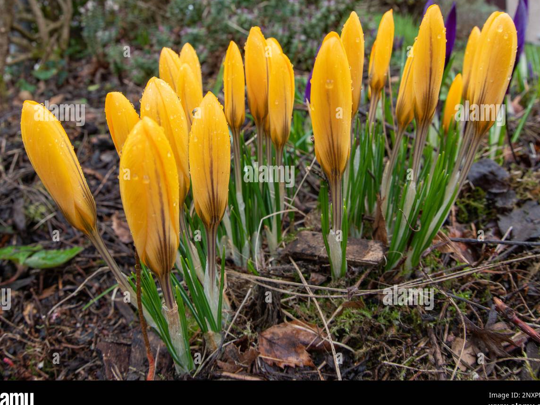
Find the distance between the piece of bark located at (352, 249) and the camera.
about 29.2 centimeters

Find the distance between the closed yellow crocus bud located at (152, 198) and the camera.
about 20.3 centimeters

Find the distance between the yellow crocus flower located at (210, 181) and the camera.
about 23.2 centimeters

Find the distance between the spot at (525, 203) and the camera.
about 36.1 centimeters

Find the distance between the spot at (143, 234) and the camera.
about 21.1 centimeters

